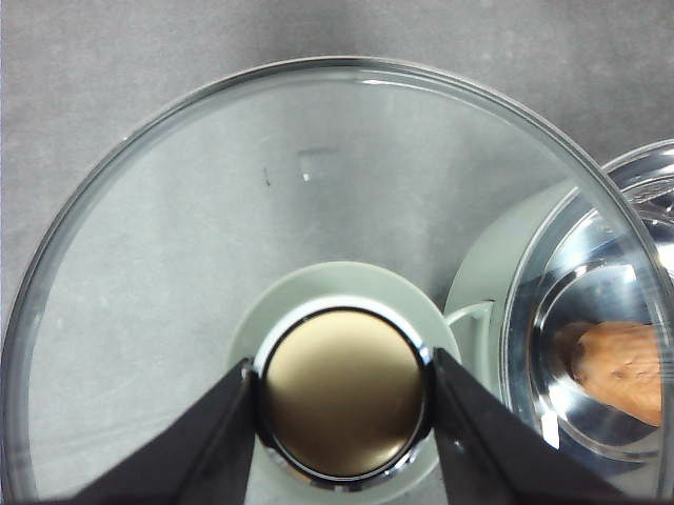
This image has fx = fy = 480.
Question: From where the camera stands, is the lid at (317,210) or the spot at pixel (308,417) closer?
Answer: The nearer one is the spot at pixel (308,417).

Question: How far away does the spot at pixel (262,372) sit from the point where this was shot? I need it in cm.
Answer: It's about 11.1 cm away.

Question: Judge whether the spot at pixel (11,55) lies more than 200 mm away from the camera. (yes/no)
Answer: Yes.

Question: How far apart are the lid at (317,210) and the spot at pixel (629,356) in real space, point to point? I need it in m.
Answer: About 0.235 m apart.

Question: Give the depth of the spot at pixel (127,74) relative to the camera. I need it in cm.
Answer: I'd estimate 39.9 cm.

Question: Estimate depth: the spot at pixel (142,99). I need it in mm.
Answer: It's about 396 mm away.

